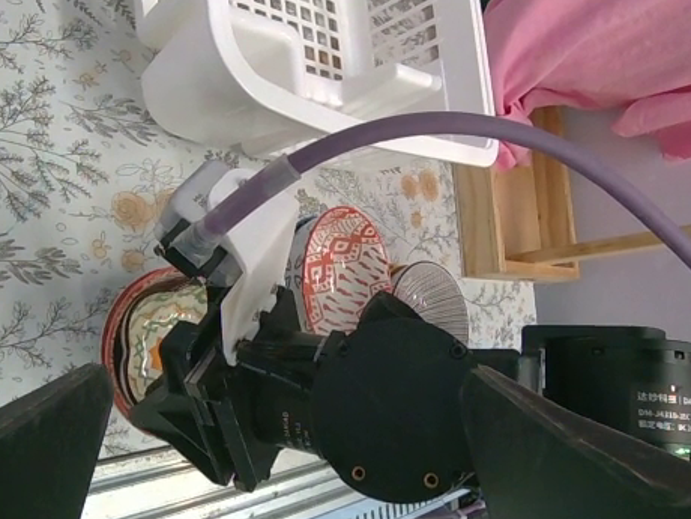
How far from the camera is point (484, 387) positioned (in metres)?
0.13

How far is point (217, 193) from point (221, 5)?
164 millimetres

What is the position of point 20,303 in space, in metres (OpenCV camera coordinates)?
(-0.213, 0.028, 0.365)

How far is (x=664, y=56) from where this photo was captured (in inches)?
29.39

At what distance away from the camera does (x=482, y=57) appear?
0.56m

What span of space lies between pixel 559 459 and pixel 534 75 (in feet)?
2.42

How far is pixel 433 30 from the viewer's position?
0.59 meters

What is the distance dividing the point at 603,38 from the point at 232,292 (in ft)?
2.16

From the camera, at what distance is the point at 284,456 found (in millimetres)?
504

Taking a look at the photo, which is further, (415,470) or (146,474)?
(146,474)

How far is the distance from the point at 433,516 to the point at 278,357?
0.48m

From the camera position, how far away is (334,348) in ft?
0.63

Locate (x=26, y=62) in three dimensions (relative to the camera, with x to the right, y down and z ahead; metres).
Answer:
(-0.221, -0.137, 0.395)

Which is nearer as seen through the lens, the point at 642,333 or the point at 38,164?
the point at 642,333

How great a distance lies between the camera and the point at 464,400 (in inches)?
5.85

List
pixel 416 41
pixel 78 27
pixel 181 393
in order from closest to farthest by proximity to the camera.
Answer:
1. pixel 181 393
2. pixel 78 27
3. pixel 416 41

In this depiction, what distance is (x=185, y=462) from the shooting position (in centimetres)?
43.2

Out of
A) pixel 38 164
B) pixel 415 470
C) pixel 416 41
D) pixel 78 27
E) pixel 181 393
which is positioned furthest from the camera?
pixel 416 41

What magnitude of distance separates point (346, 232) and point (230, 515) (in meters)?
0.25

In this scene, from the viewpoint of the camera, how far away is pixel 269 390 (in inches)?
10.05

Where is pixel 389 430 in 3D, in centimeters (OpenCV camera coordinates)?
(1.4, 5.3, 18.0)

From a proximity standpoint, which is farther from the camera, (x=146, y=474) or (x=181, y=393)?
(x=146, y=474)

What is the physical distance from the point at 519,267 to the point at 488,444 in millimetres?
660
